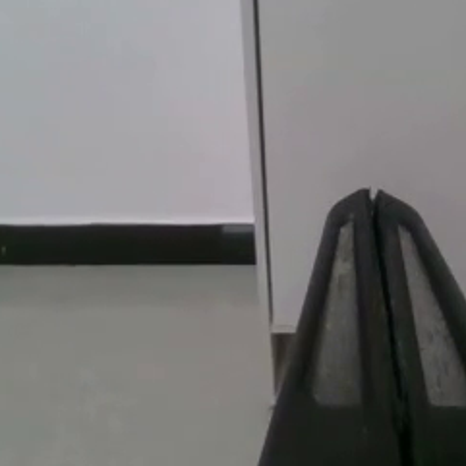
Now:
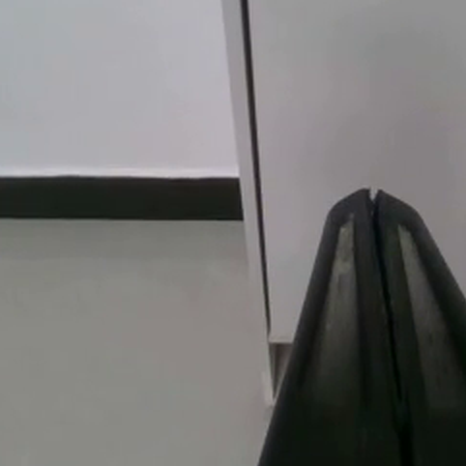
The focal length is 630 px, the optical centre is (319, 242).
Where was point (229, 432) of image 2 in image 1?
[238, 428]
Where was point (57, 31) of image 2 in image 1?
[102, 101]
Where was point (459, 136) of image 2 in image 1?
[411, 138]
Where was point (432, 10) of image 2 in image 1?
[384, 45]
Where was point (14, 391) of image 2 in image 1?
[50, 400]
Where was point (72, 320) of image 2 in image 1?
[100, 342]
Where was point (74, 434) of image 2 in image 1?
[103, 433]
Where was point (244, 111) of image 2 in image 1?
[259, 120]
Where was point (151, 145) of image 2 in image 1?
[171, 195]
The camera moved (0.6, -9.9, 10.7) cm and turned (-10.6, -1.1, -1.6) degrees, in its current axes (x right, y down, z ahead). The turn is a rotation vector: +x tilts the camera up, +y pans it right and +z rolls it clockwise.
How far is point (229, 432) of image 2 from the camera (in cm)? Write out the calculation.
In image 1: (238, 428)
Lens distortion: small
With the camera's turn undone = (238, 428) rotated by (10.6, 1.1, 1.6) degrees = (250, 304)
Shift in y = 304 − 432 = -128 px
Pixels from centre = 304 − 242 = 62 px
Depth = (focal length × move down − pixels from centre × move ahead) ÷ shift = (630 × (-9.9) − 62 × 10.7) ÷ (-128) = (-6237 − 663.4) ÷ (-128) = -6900.4 ÷ (-128) = 53.9 cm
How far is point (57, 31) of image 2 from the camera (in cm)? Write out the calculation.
In image 1: (102, 101)
Lens distortion: small
With the camera's turn undone = (102, 101) rotated by (10.6, 1.1, 1.6) degrees = (108, -33)
Shift in y = -33 − 31 = -64 px
Pixels from centre = -33 − 242 = -275 px
Depth = (focal length × move down − pixels from centre × move ahead) ÷ shift = (630 × (-9.9) − (-275) × 10.7) ÷ (-64) = (-6237 − (-2942.5)) ÷ (-64) = -3294.5 ÷ (-64) = 51.5 cm
